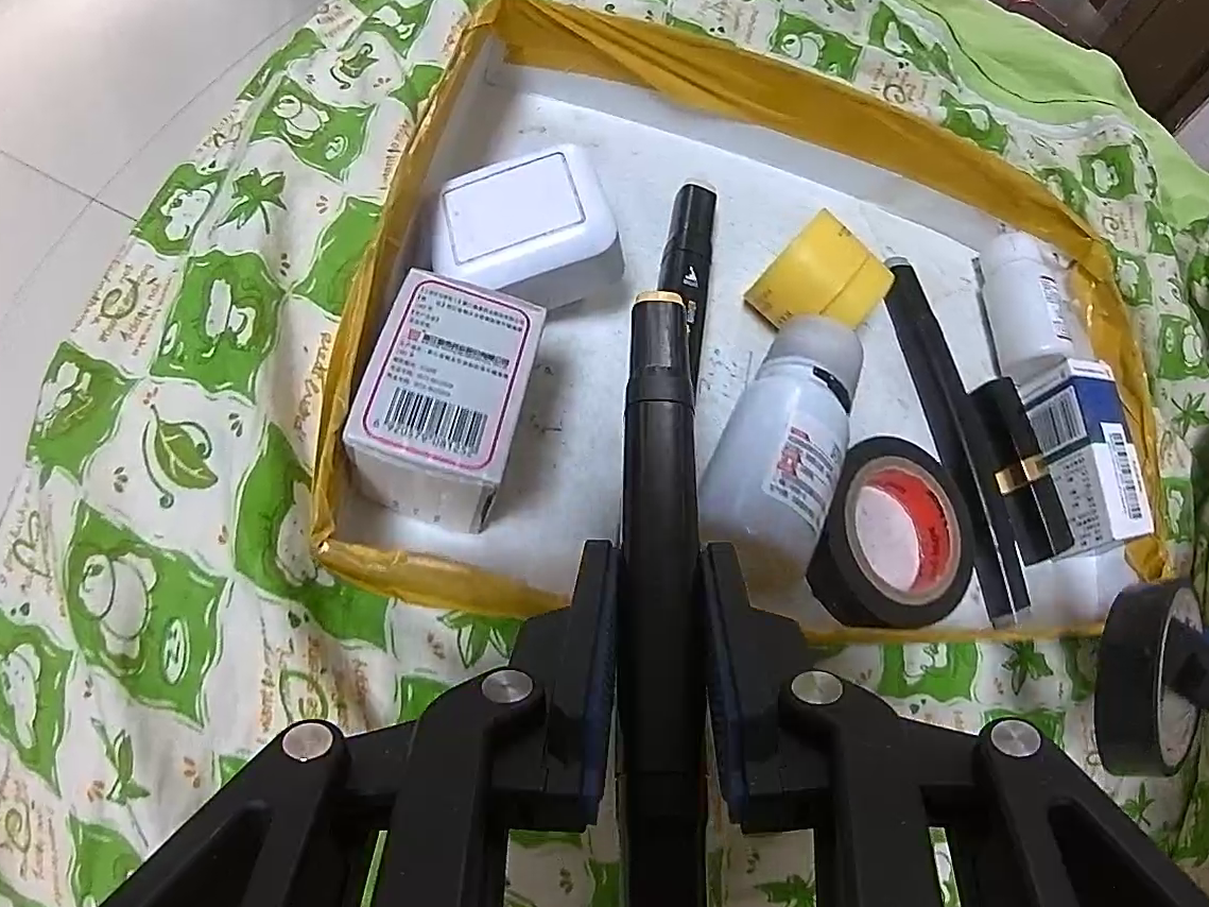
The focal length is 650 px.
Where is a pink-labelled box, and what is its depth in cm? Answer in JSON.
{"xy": [442, 401], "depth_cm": 13.3}
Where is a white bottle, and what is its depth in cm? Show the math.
Position in the image: (787, 444)
Edges: (725, 426), (842, 466)
Size in the image = sqrt((842 - 725)^2 + (466 - 426)^2) = 124 px
Real size ≈ 3.3 cm
Distance from the camera = focal length * real size / size in the image = 650 * 3.3 / 124 = 17.3 cm
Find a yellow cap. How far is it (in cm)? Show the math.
Position in the image: (818, 274)
Edges: (781, 251), (861, 325)
Size in the image = sqrt((861 - 781)^2 + (325 - 251)^2) = 109 px
Real size ≈ 3.3 cm
Distance from the camera = focal length * real size / size in the image = 650 * 3.3 / 109 = 19.7 cm
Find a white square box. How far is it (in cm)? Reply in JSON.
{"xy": [527, 226], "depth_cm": 16.1}
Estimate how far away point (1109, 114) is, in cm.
33.4
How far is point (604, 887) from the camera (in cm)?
12.8
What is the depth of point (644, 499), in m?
0.121
